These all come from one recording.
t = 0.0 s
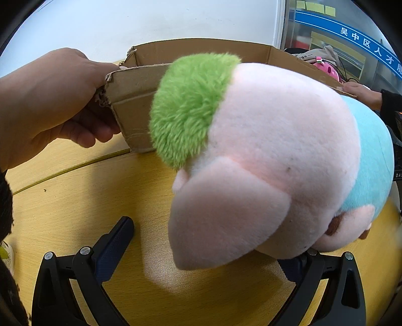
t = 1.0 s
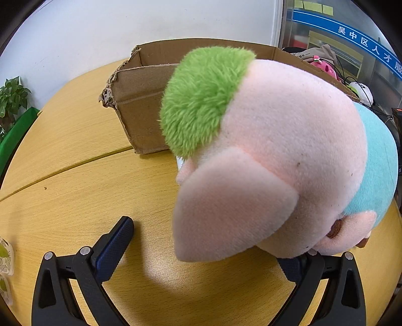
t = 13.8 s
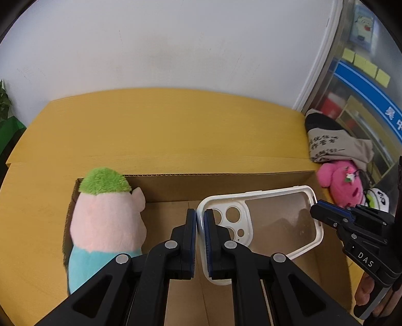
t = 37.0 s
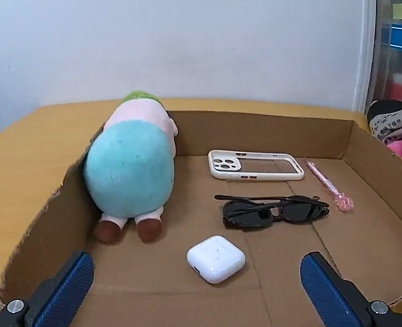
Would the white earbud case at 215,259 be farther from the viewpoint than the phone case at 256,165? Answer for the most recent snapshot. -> No.
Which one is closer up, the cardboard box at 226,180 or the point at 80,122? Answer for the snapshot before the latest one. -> the cardboard box at 226,180
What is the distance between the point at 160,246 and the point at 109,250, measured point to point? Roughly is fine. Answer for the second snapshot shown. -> I'd say 38 millimeters.
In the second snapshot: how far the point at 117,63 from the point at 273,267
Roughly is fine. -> My estimate is 822 millimeters.
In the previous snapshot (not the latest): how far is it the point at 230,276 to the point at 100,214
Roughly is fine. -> Approximately 133 millimeters.
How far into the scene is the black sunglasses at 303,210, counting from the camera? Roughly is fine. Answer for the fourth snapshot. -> Estimated at 288 millimeters.
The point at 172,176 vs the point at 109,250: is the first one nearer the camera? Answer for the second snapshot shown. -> No.
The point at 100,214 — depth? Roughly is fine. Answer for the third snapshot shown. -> Looks like 128 millimeters.
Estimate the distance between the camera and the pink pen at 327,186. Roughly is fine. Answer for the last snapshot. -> Close to 342 millimeters.
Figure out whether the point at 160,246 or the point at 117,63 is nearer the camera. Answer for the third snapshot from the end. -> The closer one is the point at 160,246.
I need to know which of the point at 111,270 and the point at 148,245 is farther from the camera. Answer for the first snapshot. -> My answer is the point at 148,245.
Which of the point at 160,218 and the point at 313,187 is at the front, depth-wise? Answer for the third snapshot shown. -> Going with the point at 160,218.
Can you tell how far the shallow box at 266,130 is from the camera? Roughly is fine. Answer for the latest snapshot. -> Depth: 413 millimeters.
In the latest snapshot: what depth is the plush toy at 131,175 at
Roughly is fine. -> 227 millimeters.
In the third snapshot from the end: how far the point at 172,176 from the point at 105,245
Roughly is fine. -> 80 millimeters
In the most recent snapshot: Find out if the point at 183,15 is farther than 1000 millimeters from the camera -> No.
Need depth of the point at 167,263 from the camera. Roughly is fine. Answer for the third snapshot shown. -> About 62 millimeters.
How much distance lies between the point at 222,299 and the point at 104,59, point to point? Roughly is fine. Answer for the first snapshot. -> I'd say 967 millimeters.
